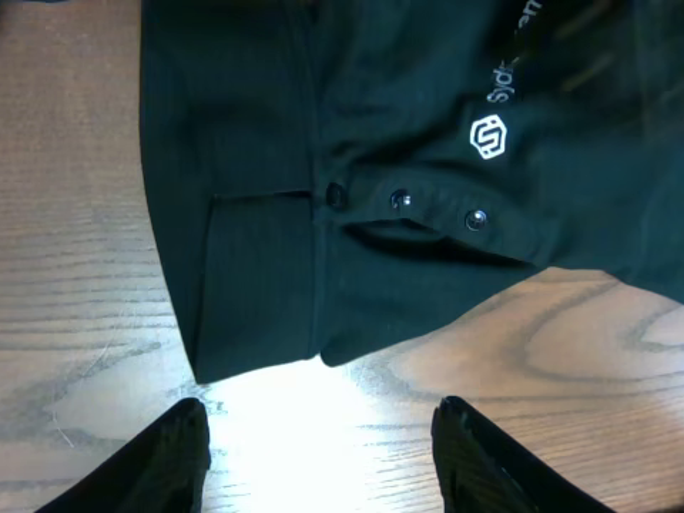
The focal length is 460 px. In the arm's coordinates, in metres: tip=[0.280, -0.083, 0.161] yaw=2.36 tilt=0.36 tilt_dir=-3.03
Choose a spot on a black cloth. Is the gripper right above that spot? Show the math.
Black cloth: at (409, 150)
Spot straight below the gripper: (254, 273)
Gap right in the picture: about 0.084 m
Gap up in the picture: about 0.064 m
Picture right, in the arm's axes = (cos(yaw), sin(yaw)) = (cos(2.36), sin(2.36)) = (-0.710, 0.704)
Picture up, in the arm's axes = (-sin(yaw), cos(yaw)) = (-0.704, -0.710)
Move = gap right * picture right + gap up * picture up = 0.084 * (-0.710, 0.704) + 0.064 * (-0.704, -0.710) = (-0.105, 0.014) m
Goal = tip + move = (0.280, -0.083) + (-0.105, 0.014) = (0.175, -0.069) m
Distance to move = sqrt((-0.105)^2 + 0.014^2) = 0.106 m
Lined up (within 0.02 m)? 0.106 >= 0.02, so no
